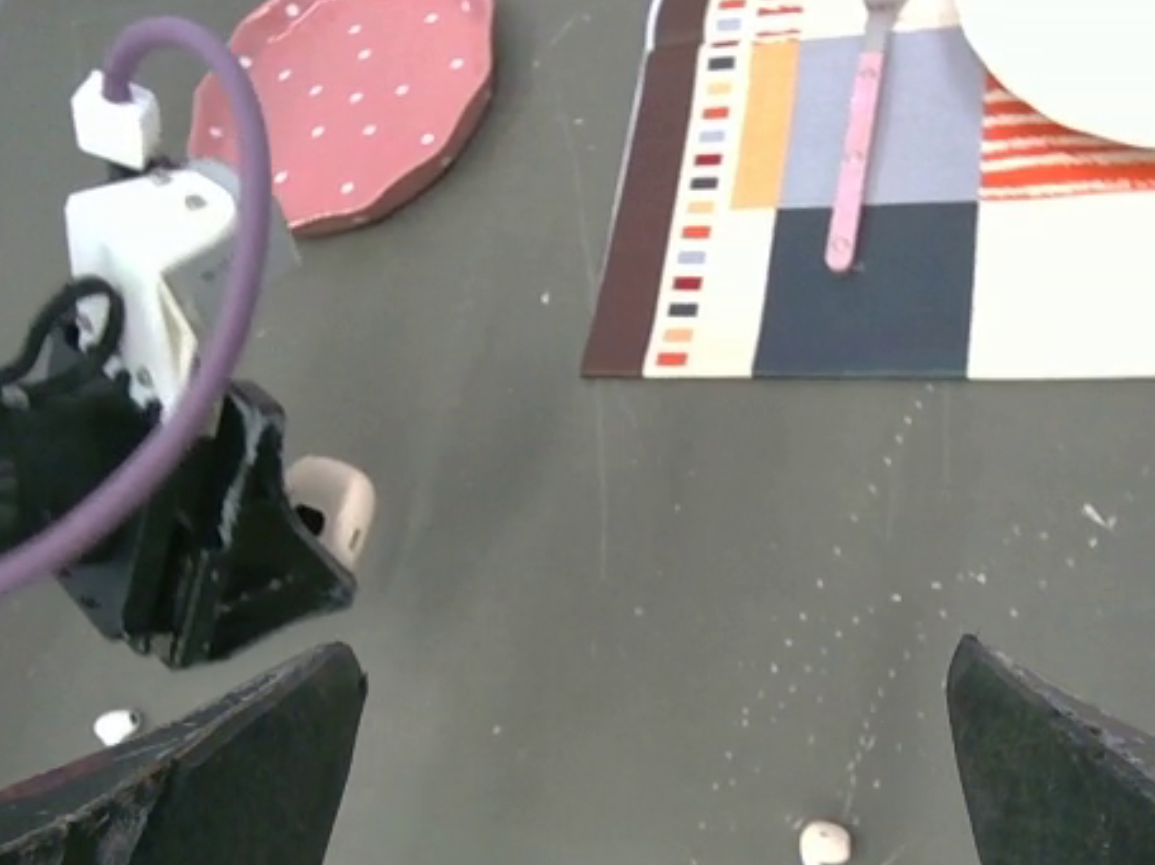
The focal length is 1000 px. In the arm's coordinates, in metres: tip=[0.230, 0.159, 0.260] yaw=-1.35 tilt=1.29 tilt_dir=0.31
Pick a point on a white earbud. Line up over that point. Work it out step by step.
White earbud: pixel (826, 843)
Where the gripper would land: (859, 834)
Error right in the picture ≈ -0.011 m
Error up in the picture ≈ -0.003 m
Picture right, in the arm's axes = (cos(yaw), sin(yaw)) = (cos(-1.35), sin(-1.35)) = (0.219, -0.976)
Picture up, in the arm's axes = (-sin(yaw), cos(yaw)) = (0.976, 0.219)
Move = error right · picture right + error up · picture up = -0.011 · (0.219, -0.976) + (-0.003) · (0.976, 0.219) = (-0.005, 0.010) m
Goal = tip + move = (0.230, 0.159) + (-0.005, 0.010) = (0.225, 0.169) m
Length of the move = √((-0.005)² + 0.010²) = 0.011 m
Lined up to begin with (within 0.02 m)? 0.011 < 0.02, so yes
